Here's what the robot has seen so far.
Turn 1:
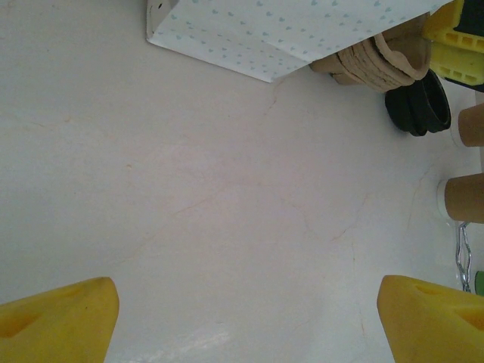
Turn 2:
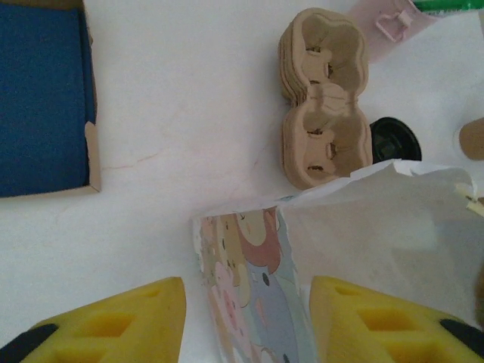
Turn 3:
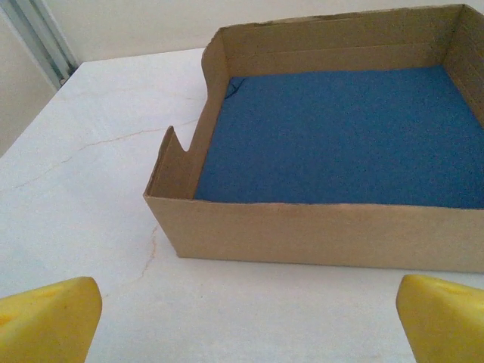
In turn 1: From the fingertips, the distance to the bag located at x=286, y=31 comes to 15.9 centimetres.
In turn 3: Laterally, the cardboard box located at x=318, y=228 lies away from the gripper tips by 3.2 centimetres to the right.
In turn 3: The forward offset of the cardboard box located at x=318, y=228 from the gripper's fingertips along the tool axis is 4.3 centimetres.
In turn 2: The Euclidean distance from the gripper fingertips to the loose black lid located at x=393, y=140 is 41.2 centimetres.
